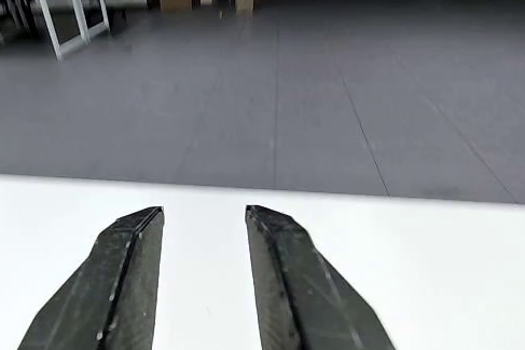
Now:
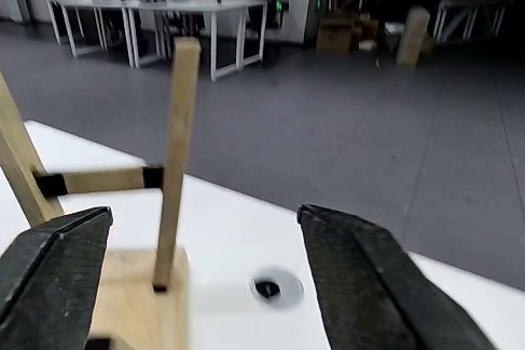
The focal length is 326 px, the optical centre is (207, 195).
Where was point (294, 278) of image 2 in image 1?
hidden
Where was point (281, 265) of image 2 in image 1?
hidden
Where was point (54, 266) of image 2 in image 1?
on the gripper
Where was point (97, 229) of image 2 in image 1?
on the gripper
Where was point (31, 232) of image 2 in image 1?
on the gripper
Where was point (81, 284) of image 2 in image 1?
on the gripper
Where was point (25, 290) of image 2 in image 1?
on the gripper
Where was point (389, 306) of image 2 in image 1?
on the gripper
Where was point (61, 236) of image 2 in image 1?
on the gripper
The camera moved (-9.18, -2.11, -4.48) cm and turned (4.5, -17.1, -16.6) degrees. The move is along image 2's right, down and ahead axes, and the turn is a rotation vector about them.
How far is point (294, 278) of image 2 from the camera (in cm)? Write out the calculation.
Same point in image 1: hidden, so can't triangulate
Depth ≈ 37.4 cm
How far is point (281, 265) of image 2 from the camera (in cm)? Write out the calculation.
Same point in image 1: hidden, so can't triangulate
Depth ≈ 39.1 cm
